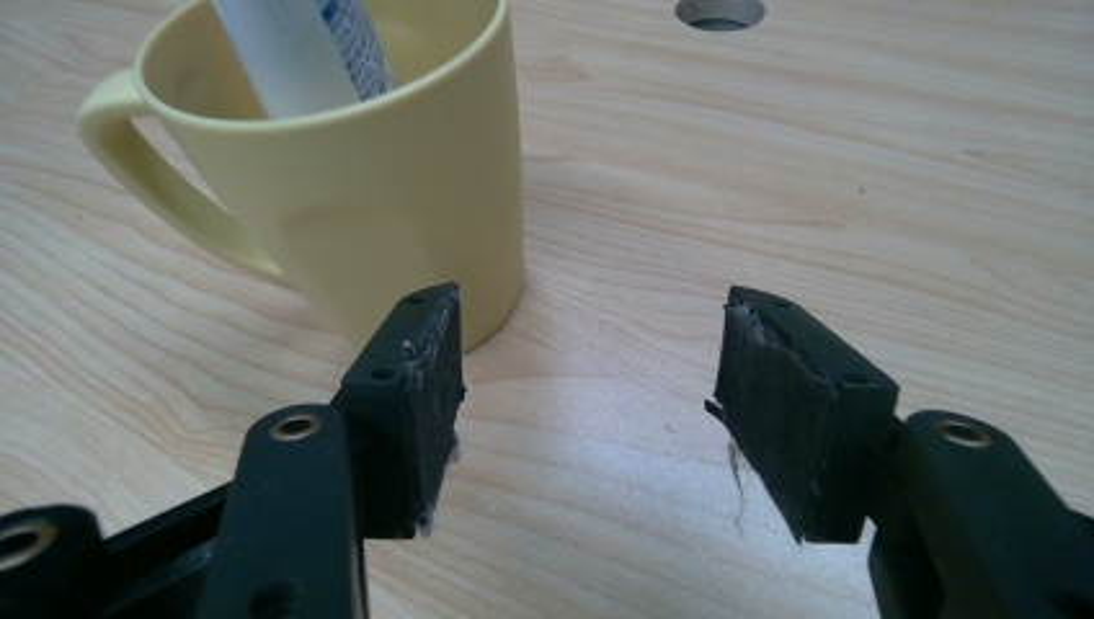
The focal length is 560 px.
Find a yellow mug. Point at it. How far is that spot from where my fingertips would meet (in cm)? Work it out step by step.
Where the fingertips would meet: at (590, 341), depth ≈ 11.2 cm
Yellow mug: at (370, 212), depth ≈ 12.6 cm
Forward = object depth - fingertip depth = 12.6 - 11.2 = 1.4 cm
Right of the fingertips ≈ -4.8 cm
Down from the fingertips ≈ -2.8 cm
Total distance = sqrt(forward^2 + right^2 + down^2) = sqrt(1.4^2 + (-4.8)^2 + (-2.8)^2) = 5.7 cm
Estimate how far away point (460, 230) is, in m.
0.145
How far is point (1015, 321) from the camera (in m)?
0.180
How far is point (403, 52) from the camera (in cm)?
17.6
